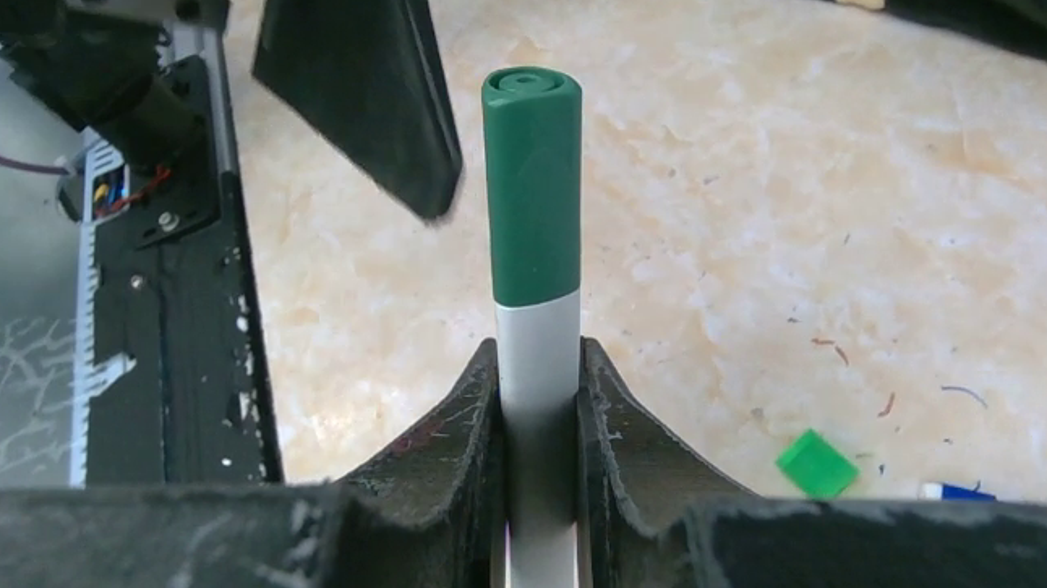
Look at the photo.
How long do you think the green cap at column 529, row 96 is?
(a) 0.02 m
(b) 0.03 m
(c) 0.01 m
Answer:
b
How wide should I open the fingers to get around the green cap at column 529, row 96? [metres] Roughly is fine.
Answer:
0.01 m
Say the depth of the green cap at column 529, row 96.
(a) 0.04 m
(b) 0.17 m
(c) 0.36 m
(d) 0.08 m
Answer:
d
